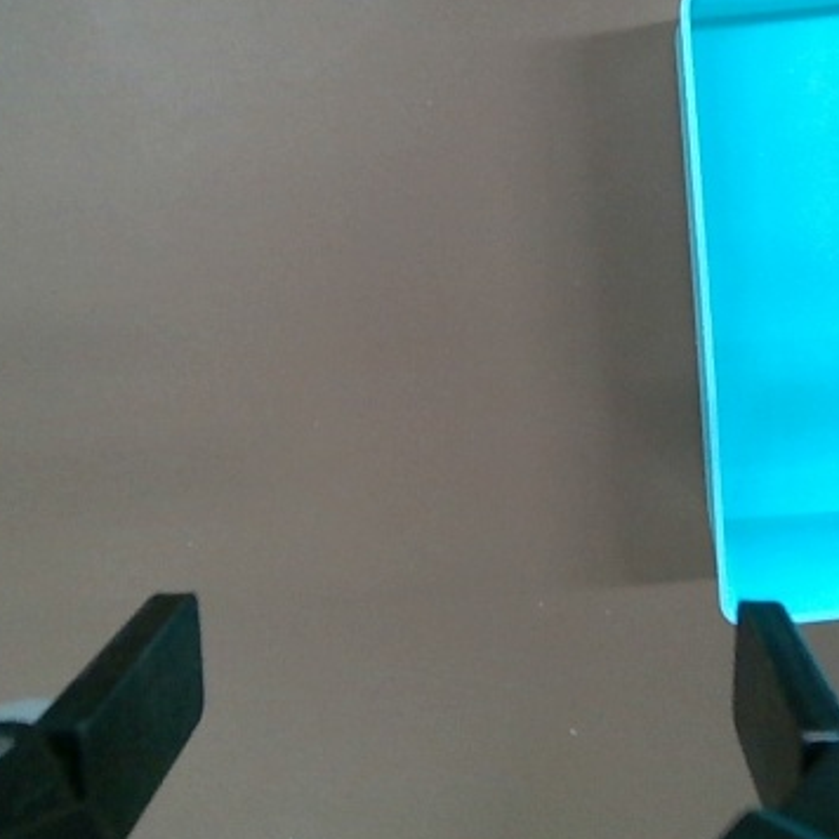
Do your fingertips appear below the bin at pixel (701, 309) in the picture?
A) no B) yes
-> B) yes
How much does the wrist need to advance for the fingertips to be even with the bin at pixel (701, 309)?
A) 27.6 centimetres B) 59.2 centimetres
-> A) 27.6 centimetres
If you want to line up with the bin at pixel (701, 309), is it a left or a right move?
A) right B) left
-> A) right
